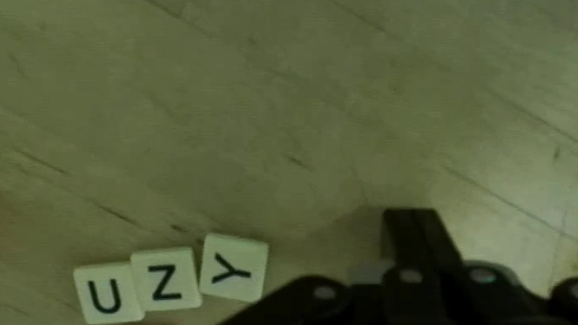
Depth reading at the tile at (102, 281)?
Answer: 18.6 cm
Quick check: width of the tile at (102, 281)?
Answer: 1.8 cm
